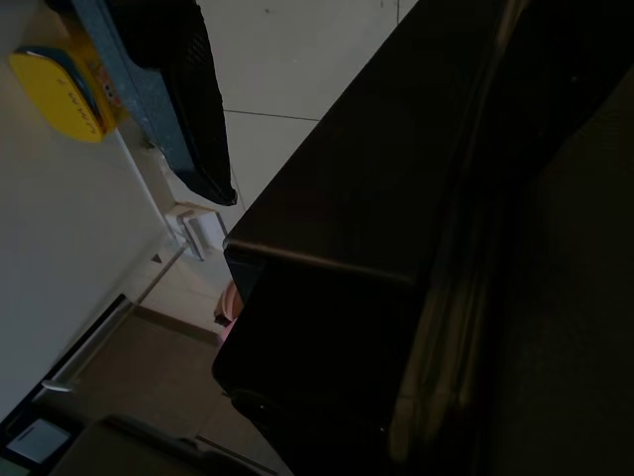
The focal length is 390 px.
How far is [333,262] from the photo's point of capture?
0.076m

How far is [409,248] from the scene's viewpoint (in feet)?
0.261

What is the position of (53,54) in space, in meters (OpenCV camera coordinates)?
(-0.584, -0.422, 0.859)

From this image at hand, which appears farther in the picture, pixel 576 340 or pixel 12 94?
pixel 12 94

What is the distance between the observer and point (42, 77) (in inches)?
34.61

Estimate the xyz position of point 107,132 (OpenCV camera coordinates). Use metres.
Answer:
(-0.511, -0.273, 0.947)

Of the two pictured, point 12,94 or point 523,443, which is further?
point 12,94

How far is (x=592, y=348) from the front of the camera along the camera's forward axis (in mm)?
66

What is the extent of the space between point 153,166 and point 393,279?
1306 millimetres

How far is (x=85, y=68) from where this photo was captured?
2.839 ft

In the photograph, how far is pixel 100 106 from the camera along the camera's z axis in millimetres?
902

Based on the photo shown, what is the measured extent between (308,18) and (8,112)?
2.374 feet

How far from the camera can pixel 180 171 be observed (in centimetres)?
8.8

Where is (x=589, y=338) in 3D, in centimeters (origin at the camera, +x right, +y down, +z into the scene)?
(4.7, 1.6, 6.7)

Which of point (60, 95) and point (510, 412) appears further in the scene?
point (60, 95)

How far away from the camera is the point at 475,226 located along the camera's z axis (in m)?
0.085

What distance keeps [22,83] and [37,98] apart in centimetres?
4.1

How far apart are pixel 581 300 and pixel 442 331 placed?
0.086 ft

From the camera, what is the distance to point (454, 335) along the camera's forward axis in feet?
0.246

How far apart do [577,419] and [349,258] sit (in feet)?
0.148

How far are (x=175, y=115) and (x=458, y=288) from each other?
65 millimetres
